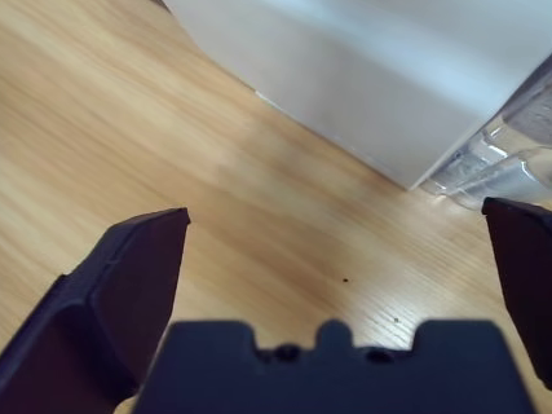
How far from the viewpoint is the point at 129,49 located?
291 millimetres

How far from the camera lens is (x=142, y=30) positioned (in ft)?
0.956

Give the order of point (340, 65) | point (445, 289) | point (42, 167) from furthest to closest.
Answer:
point (42, 167) → point (445, 289) → point (340, 65)

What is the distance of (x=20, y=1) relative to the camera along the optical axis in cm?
31.0

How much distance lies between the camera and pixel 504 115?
112 mm

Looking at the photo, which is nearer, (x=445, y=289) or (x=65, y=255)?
(x=445, y=289)

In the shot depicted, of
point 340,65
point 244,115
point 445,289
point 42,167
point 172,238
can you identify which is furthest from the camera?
point 42,167

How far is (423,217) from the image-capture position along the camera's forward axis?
24.3 cm

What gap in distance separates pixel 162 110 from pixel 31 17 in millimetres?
121

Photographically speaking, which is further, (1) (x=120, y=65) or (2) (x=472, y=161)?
(1) (x=120, y=65)

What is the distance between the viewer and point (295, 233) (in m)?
0.257

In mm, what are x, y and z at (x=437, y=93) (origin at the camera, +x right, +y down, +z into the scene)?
(50, -35, 115)

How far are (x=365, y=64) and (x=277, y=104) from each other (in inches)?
5.37

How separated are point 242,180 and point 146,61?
0.353 ft

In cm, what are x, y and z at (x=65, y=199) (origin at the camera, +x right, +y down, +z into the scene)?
(-14.2, -0.4, 28.7)

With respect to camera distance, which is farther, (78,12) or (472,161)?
(78,12)

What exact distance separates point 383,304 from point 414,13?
0.612 feet

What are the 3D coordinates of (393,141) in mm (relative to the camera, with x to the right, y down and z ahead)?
(56, -31, 179)

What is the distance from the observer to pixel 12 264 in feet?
0.945

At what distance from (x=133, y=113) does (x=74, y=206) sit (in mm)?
75

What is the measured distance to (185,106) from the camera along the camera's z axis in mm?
280

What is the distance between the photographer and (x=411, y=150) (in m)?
0.174

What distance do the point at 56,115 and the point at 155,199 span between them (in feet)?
0.306
